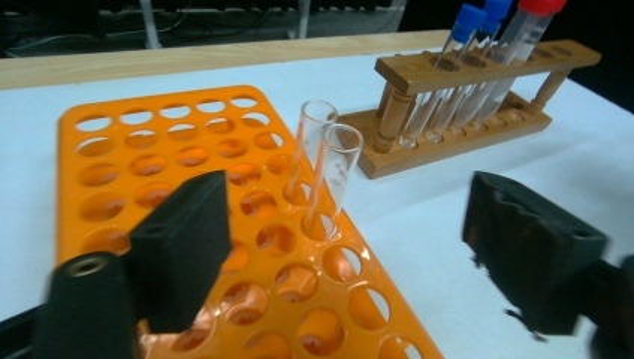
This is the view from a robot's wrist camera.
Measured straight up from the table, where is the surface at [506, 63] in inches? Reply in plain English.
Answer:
Its height is 3.4 inches.
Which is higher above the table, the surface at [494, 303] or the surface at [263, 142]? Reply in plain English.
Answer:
It's the surface at [263, 142].
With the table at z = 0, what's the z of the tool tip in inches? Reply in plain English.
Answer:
The tips are 3.6 inches up.
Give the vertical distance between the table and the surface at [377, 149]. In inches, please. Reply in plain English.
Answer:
Its height is 0.7 inches.
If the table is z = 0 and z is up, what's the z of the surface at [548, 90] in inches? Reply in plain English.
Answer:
Its height is 1.7 inches.
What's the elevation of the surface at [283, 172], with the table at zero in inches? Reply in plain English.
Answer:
Its height is 1.8 inches.
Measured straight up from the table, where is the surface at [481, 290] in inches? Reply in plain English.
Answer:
Its height is 0.0 inches.
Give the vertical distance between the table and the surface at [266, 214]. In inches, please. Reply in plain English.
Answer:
Its height is 1.8 inches.
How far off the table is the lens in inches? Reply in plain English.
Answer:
It's 6.9 inches up.
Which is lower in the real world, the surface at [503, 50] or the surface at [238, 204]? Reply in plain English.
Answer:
The surface at [238, 204] is lower.
